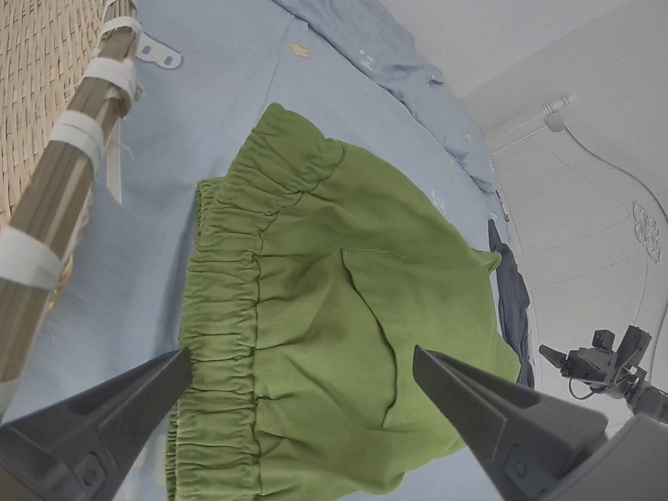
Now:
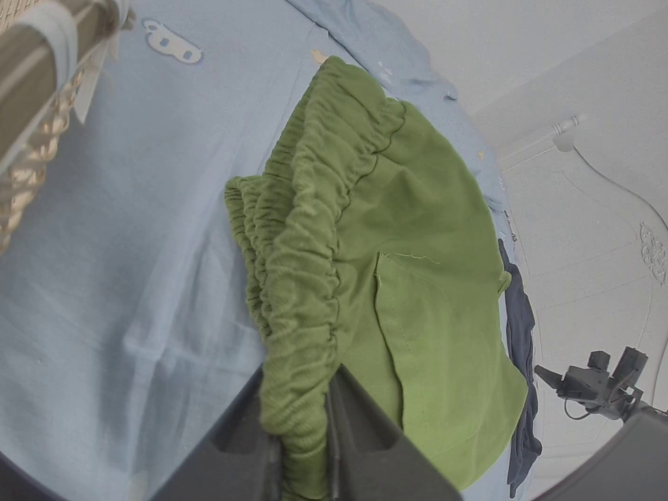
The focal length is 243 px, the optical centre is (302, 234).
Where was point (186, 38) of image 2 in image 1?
[166, 44]
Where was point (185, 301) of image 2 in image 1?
[175, 280]
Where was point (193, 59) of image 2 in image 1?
[174, 64]
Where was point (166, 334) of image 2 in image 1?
[160, 308]
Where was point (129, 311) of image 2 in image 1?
[127, 290]
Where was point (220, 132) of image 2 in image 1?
[201, 131]
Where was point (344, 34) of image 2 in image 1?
[324, 25]
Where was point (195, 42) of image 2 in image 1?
[176, 46]
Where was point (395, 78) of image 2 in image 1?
[377, 65]
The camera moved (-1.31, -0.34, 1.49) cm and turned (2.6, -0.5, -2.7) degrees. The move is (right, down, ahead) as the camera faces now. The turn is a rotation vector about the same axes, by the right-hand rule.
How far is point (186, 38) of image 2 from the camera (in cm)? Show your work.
Match in image 1: (166, 44)
Lens distortion: too large to triangulate
Depth ≈ 14.0 cm
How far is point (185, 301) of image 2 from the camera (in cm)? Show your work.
Match in image 1: (175, 280)
Lens distortion: too large to triangulate
Depth ≈ 9.2 cm
